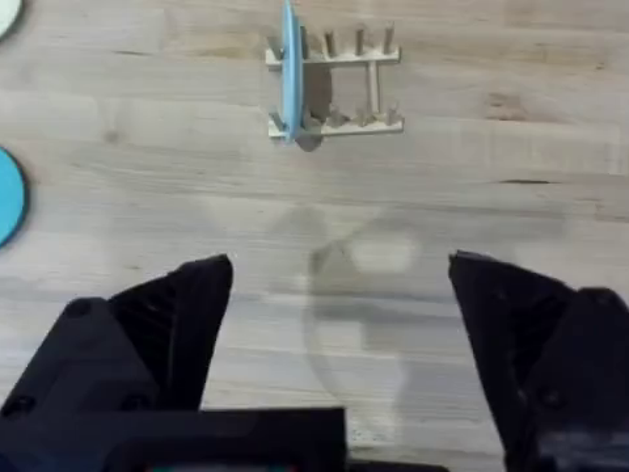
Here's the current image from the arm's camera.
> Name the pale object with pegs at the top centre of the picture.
A small dish rack
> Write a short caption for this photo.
Gripper facing a small dish rack
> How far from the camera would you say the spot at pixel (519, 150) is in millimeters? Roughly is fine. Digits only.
452
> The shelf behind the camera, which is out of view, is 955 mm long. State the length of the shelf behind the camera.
955 mm
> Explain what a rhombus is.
A rhombus is a four-sided flat shape whose sides are all the same length.
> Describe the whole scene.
A black two-fingered gripper is held over a pale wooden surface. Ahead of it is a small, light-coloured rack with pegs, holding a light blue plate on its edge. A bright blue round object and a whitish one are partly visible at the left edge.
